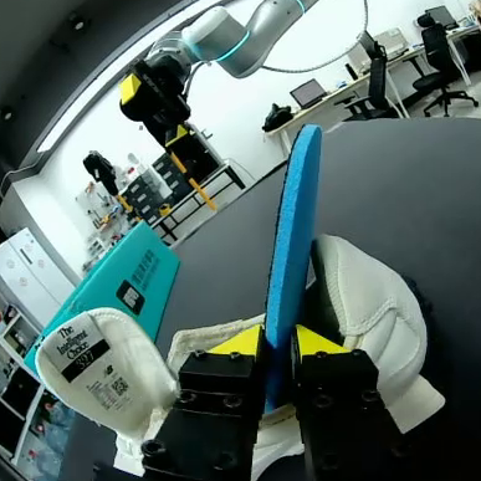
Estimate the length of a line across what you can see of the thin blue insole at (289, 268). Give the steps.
True size ≈ 1.5 cm
Opposite edges: (272, 267), (307, 271)
Size in pixels = sqrt((307 - 272)^2 + (271 - 267)^2) = 35 px
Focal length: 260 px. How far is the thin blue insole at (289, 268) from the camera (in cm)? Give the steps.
Depth = focal length * true size / size in pixels = 260 * 1.5 / 35 = 11.1 cm
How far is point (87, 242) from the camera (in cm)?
292.6
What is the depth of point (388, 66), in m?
2.507
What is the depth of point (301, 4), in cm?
45.6
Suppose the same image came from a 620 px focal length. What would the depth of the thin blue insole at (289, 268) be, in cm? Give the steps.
Depth = focal length * true size / size in pixels = 620 * 1.5 / 35 = 26.6 cm
